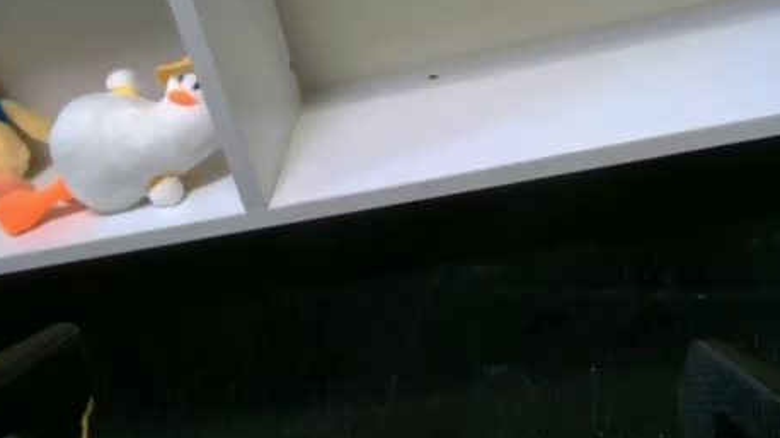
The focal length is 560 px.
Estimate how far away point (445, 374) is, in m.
0.302
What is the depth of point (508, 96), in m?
0.389
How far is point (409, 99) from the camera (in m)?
0.425
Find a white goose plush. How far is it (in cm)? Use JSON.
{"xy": [128, 144], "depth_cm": 33.3}
